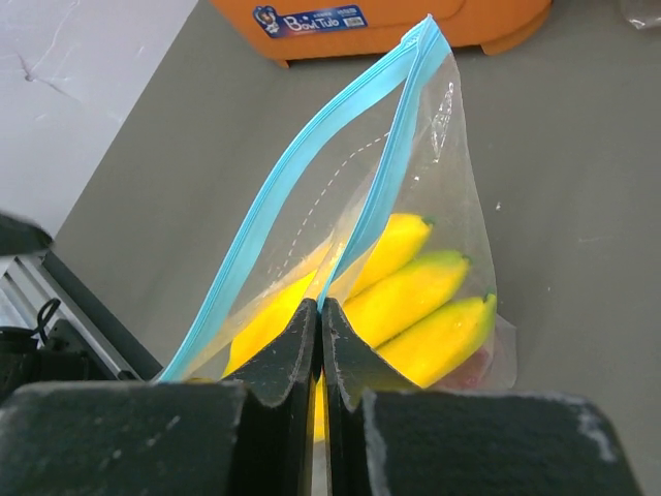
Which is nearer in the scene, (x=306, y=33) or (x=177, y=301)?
(x=306, y=33)

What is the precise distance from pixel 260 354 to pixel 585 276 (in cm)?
28.4

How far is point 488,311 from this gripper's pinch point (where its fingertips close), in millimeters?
129

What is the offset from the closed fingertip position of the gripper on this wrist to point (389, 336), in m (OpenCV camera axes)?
(0.034, 0.024, 0.060)

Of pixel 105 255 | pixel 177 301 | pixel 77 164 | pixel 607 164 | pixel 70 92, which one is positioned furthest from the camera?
pixel 77 164

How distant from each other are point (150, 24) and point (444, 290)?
0.704 metres

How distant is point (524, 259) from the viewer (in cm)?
31.5

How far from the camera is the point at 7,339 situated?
405 mm

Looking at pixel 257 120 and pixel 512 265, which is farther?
pixel 257 120

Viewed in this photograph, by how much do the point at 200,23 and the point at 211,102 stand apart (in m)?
0.175

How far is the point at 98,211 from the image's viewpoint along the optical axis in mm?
602

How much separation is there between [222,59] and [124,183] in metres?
0.230

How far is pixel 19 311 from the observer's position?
61.0 centimetres

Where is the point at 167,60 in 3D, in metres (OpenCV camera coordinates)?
(-0.260, -0.305, 0.641)

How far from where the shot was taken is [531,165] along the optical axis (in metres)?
0.334

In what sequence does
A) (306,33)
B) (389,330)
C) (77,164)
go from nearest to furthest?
(389,330) < (306,33) < (77,164)

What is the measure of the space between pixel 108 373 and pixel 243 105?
0.368 meters

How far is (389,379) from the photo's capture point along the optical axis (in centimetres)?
7.8

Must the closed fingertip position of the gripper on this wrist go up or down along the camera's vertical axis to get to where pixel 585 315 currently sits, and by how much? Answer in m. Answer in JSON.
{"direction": "down", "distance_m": 0.026}

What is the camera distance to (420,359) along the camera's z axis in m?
0.211

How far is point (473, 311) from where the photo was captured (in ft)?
0.742

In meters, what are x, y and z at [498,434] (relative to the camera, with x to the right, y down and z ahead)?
(0.013, 0.014, 0.032)

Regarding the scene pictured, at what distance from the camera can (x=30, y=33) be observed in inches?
22.19

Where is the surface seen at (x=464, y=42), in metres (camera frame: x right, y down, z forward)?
(0.123, -0.191, 0.367)

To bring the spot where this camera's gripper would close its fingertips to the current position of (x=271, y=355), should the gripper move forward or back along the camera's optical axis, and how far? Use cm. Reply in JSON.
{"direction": "back", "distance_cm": 5.8}

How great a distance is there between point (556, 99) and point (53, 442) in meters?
0.403

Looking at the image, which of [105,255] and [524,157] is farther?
[105,255]
